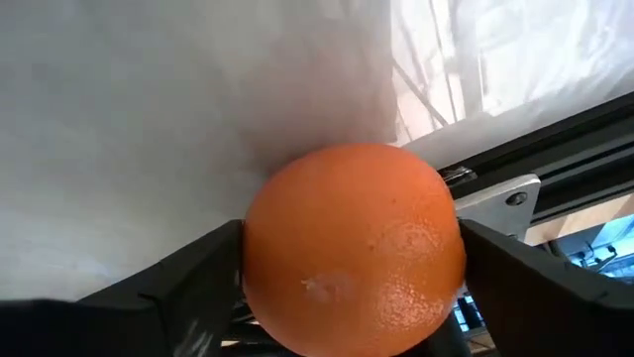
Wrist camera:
depth reading for the round orange fruit at (353, 247) (inches) = 3.2
